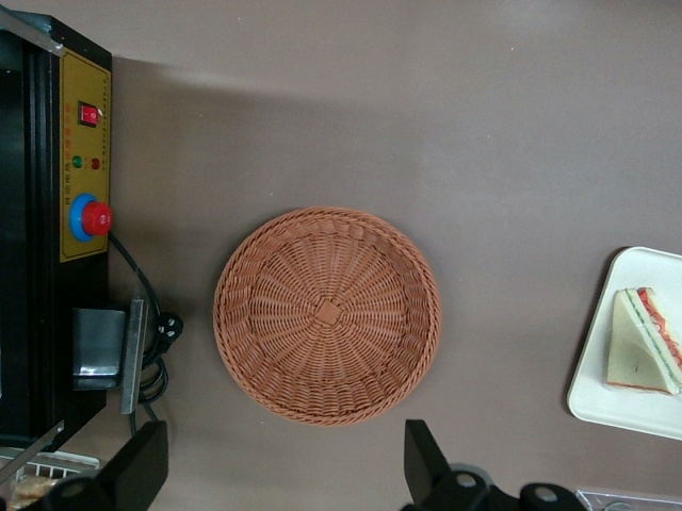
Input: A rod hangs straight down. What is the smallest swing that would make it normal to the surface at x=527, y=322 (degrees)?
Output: 0
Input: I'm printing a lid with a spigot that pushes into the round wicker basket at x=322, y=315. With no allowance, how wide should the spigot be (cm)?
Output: 27.1
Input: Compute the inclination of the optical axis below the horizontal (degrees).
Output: 82
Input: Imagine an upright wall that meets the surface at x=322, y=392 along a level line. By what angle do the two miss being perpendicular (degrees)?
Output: 39
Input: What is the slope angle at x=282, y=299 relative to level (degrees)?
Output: 2
